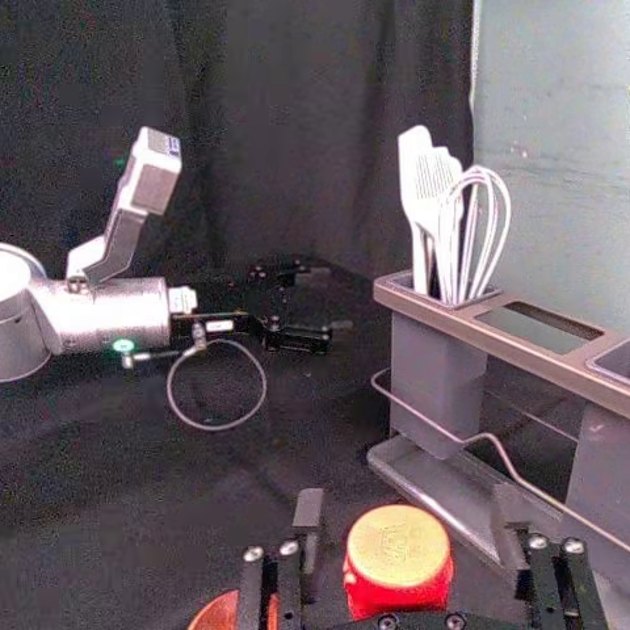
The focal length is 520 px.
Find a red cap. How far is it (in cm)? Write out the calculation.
Pixel: (398, 558)
Opposite edges: (343, 566), (452, 552)
Apparent size = √((452 − 343)² + (566 − 552)²) = 110 px
Actual size ≈ 3.0 cm
Depth = focal length × actual size ÷ apparent size = 520 × 3.0 ÷ 110 = 14.2 cm
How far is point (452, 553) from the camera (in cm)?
35.0
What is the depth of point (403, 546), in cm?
14.1
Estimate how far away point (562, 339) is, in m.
0.929
